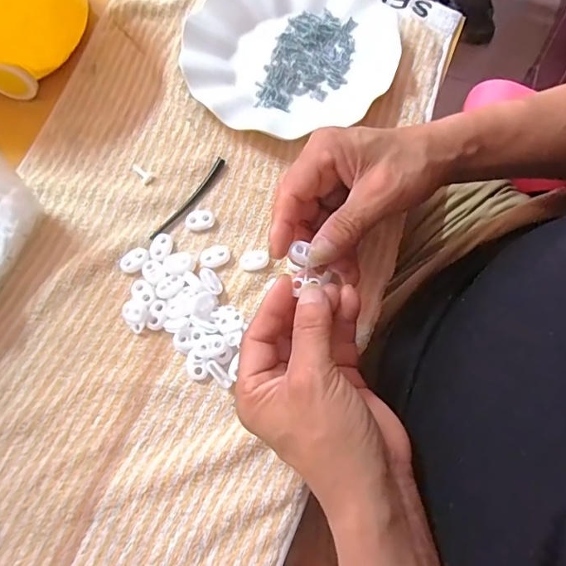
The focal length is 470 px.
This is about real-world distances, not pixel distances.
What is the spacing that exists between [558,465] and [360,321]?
6.10 inches

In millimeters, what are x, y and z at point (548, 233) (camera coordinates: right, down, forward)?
(177, -33, 303)

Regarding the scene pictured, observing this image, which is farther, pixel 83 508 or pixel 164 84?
pixel 164 84

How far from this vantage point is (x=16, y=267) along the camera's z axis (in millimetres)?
380

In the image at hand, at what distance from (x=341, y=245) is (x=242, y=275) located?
0.317ft

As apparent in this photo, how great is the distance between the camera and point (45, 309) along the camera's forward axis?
367 mm

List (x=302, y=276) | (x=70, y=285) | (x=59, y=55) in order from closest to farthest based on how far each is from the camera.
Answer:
(x=302, y=276)
(x=70, y=285)
(x=59, y=55)

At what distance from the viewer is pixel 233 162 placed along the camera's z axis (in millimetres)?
395

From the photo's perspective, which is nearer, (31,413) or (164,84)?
(31,413)

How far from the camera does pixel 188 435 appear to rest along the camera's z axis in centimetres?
32.6

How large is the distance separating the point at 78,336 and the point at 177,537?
157 millimetres

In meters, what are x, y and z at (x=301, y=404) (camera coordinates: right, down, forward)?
(0.010, 0.063, 0.243)

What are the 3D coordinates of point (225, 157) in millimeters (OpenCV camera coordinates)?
(-47, -105, 397)

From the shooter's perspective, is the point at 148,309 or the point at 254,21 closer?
the point at 148,309

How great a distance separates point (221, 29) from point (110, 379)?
0.313 m

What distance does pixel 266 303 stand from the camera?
0.283m

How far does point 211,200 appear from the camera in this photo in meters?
0.383

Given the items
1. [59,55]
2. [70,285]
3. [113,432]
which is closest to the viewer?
[113,432]

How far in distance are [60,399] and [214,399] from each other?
4.25 inches

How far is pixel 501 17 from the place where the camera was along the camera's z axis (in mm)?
1033

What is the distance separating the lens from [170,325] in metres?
0.344

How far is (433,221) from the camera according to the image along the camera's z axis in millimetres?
414

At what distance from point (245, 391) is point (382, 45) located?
0.316 metres
